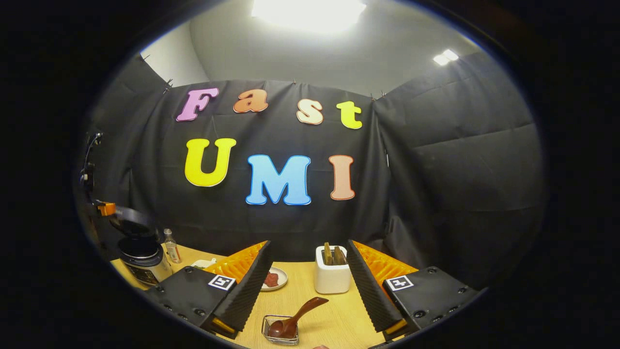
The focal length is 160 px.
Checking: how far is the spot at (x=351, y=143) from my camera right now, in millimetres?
Approximately 1025 millimetres.
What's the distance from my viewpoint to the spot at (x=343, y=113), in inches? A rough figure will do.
Approximately 42 inches.
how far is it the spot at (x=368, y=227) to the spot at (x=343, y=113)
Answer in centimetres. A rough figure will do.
Approximately 94 centimetres.
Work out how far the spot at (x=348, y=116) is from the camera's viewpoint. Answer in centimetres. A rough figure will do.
Approximately 107 centimetres.
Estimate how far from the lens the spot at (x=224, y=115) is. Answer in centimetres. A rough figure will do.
Approximately 83 centimetres.
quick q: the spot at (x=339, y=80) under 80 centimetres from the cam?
No.
